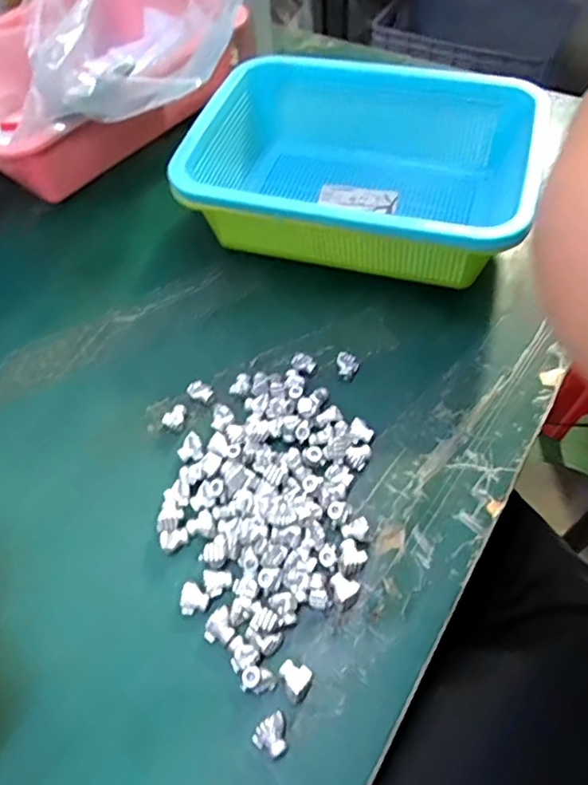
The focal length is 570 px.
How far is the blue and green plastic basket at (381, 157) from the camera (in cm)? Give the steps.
Opposite edges: (185, 133), (539, 192)
Physical size: about 29.3 cm
Size in pixels = sqrt((539 - 185)^2 + (192 - 133)^2) = 359 px
Distance = focal length * physical size / size in pixels = 570 * 29.3 / 359 = 46.5 cm
